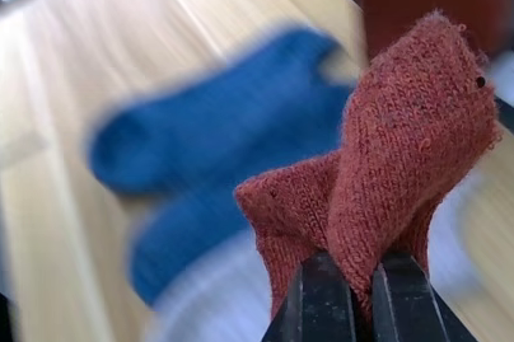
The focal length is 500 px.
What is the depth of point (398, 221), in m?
0.089
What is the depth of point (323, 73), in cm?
32.7
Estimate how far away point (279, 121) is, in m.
0.313
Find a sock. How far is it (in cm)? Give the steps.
Pixel: (173, 140)
Edge pixels: (99, 178), (318, 70)
Size in the image = √((318 − 99)² + (178 − 70)²) = 244 px
Real size ≈ 15.5 cm
Distance from the camera = focal length × real size / size in the image = 500 × 15.5 / 244 = 31.8 cm
